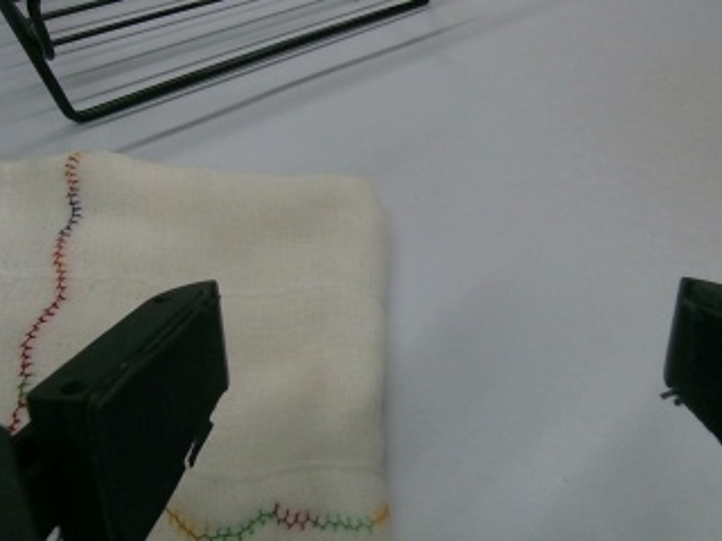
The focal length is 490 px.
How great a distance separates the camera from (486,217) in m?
0.19

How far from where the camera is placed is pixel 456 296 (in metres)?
0.17

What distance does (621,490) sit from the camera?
131mm

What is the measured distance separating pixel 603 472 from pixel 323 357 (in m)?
0.09

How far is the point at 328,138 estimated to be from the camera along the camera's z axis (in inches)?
8.22

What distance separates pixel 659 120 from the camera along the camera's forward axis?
0.748 feet

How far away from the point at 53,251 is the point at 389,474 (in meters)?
0.12

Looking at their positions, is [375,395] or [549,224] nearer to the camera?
[375,395]

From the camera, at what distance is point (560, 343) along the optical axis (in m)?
0.16

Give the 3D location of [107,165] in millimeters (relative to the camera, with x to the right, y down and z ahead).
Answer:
(-86, -36, 172)

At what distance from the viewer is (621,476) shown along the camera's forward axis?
0.13 metres

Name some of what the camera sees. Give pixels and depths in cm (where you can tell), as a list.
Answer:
- wire rack [199,52]
- cloth [269,285]: 14.9 cm

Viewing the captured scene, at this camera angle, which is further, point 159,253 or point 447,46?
point 447,46

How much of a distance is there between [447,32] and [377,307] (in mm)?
188

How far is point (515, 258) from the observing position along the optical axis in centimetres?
17.6

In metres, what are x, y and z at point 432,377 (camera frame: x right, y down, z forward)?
(0.022, 0.033, 0.149)

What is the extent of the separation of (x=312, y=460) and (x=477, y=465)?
0.155 ft

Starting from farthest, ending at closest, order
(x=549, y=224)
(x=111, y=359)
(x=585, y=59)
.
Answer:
(x=585, y=59)
(x=549, y=224)
(x=111, y=359)
